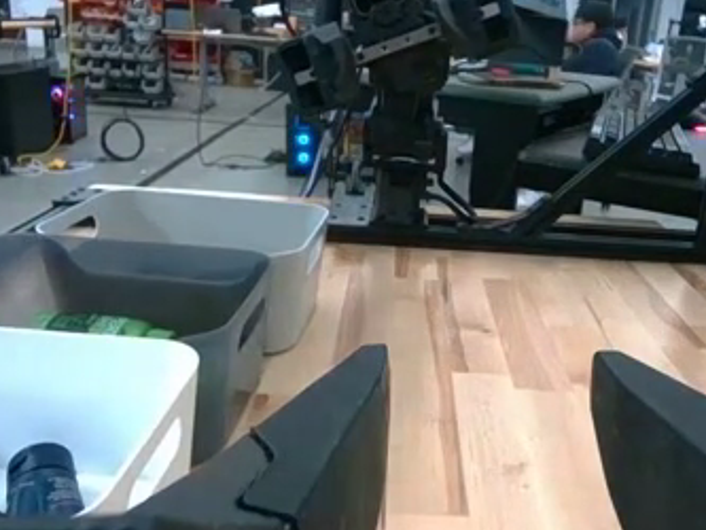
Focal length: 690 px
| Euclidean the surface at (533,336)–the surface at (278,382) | 212 mm. |
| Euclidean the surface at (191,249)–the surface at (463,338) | 221 mm. |
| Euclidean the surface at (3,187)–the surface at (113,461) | 3396 mm. |
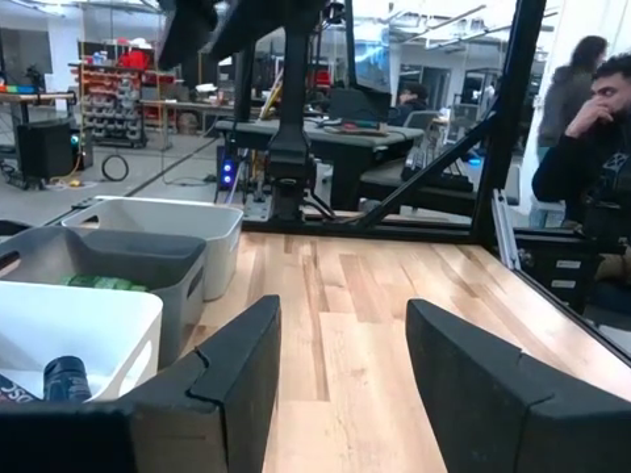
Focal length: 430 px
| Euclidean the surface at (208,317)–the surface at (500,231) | 502 mm. |
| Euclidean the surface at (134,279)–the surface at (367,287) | 292 mm. |
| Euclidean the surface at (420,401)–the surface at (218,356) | 347 mm. |
